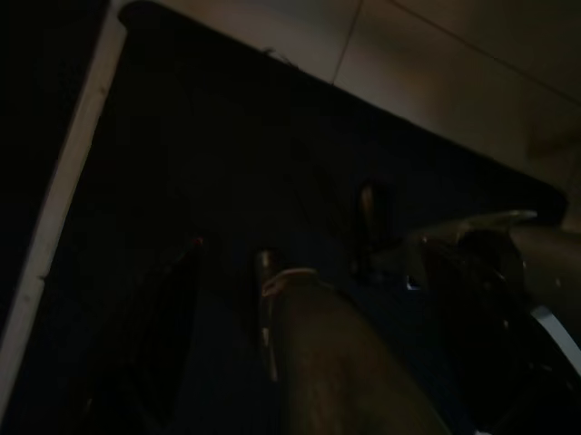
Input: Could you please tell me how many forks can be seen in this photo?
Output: There are no forks to be seen in the photo.
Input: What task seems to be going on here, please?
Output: No clear task can be made out, as the camera is simply pointing down towards the floor in dim light.
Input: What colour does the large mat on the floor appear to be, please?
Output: Black or very dark navy
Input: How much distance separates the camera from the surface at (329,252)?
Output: 640 millimeters
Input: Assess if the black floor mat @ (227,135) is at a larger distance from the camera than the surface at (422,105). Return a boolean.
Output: False
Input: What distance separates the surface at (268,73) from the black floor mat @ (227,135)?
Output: 121 millimeters
